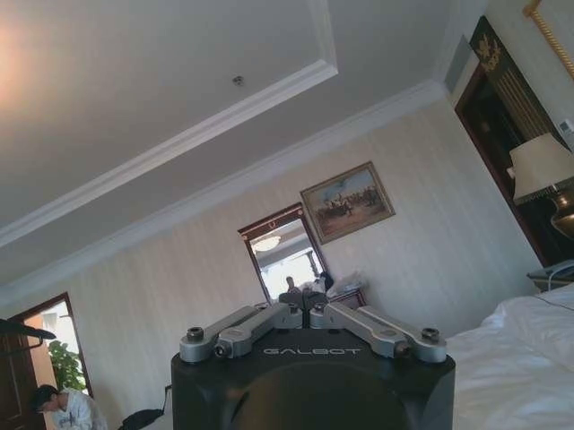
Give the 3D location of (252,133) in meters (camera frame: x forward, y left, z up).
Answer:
(3.217, 0.275, 0.778)

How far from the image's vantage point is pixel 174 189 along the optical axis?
367.4 centimetres

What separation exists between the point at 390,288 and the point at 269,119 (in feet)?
6.51

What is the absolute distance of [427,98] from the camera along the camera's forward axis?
359.0 centimetres

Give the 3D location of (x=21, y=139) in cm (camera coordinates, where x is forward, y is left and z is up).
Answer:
(233.2, 175.2, 52.8)

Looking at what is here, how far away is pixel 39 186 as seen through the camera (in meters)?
2.93

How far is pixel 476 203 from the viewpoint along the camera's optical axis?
335.1 cm

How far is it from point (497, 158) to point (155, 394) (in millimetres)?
4281

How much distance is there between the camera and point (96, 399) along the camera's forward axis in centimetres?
403.4

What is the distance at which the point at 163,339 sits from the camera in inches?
154.88

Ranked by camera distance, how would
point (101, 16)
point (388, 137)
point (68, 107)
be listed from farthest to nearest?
point (388, 137)
point (68, 107)
point (101, 16)

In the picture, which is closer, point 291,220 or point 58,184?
point 58,184

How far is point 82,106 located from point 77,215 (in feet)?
4.86

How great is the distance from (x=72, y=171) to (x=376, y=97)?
2.87 meters

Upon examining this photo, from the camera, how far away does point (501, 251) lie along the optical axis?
10.631 feet

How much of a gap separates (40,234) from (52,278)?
1.26 m

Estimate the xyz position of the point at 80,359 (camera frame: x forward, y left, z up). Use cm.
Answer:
(417.3, 242.3, -170.3)

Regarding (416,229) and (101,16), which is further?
(416,229)

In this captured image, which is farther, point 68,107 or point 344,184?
point 344,184

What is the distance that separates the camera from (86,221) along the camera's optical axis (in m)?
3.58

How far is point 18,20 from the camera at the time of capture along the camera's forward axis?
1.61 metres

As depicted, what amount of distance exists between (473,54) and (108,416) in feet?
16.84

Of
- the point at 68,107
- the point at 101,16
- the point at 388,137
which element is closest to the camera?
the point at 101,16
